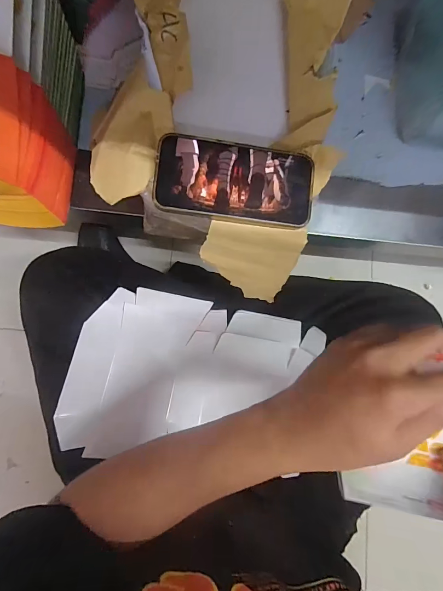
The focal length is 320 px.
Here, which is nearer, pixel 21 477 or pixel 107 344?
pixel 107 344

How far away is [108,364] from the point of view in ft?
1.268

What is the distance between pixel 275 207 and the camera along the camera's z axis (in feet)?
1.069

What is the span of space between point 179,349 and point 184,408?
0.080 metres

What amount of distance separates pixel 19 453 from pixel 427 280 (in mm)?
814

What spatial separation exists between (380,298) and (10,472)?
64.2 centimetres

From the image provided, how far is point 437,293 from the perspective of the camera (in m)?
0.660

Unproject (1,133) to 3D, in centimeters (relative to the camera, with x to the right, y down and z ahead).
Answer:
(-19.2, -14.1, 27.4)

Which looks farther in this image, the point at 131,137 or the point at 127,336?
the point at 127,336

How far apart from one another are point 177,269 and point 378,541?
58.9 centimetres

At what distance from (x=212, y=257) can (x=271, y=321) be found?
0.151 m

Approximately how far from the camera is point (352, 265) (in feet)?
2.219

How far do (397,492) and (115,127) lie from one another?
0.430m

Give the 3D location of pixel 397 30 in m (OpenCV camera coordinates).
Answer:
(0.275, -0.415, 0.504)

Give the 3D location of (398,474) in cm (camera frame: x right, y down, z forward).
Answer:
(15.2, 15.4, 28.5)

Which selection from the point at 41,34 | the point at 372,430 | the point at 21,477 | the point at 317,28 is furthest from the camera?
the point at 21,477

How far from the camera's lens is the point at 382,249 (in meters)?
0.644

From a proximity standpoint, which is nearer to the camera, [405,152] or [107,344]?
[107,344]

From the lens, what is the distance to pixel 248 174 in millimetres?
324

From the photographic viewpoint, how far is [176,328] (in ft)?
1.428

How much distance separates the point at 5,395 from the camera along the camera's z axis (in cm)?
55.5

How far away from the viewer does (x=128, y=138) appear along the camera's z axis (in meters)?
0.327

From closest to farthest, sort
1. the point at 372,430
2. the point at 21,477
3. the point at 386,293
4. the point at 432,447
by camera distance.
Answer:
the point at 372,430
the point at 432,447
the point at 386,293
the point at 21,477
